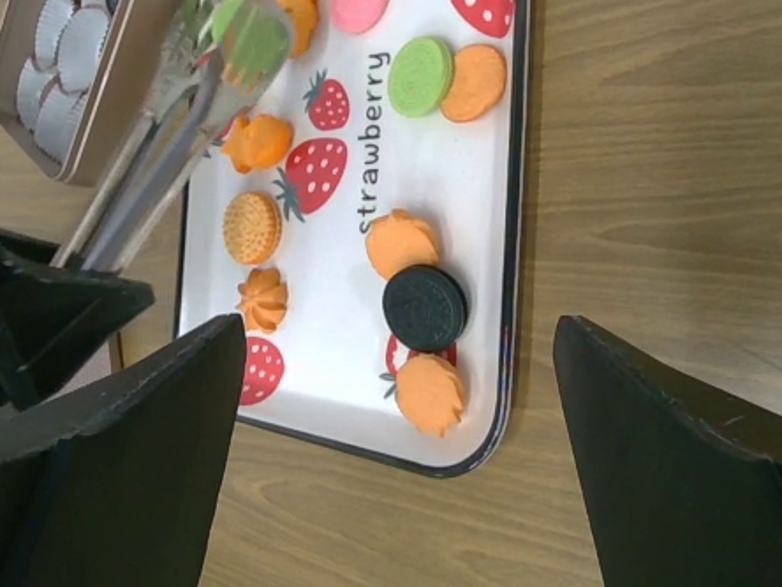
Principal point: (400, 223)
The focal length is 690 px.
Question: How far is the round orange biscuit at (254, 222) from the fingertips along the camera's axes (x right, y down, z forward)? Express x, y, z in meters as the signed offset from the fingertips to it.
Answer: (-0.094, -0.017, 0.297)

